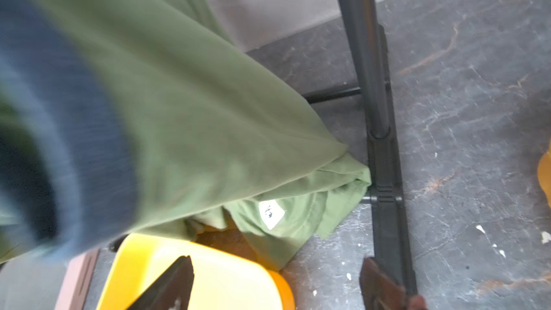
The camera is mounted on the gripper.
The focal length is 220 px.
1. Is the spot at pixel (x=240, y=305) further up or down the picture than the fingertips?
Down.
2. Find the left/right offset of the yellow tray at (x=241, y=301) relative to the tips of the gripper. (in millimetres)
Left by 57 millimetres.
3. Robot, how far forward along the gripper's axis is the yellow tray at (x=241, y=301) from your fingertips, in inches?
5.0 inches.
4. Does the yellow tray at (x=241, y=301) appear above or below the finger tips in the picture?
Below.
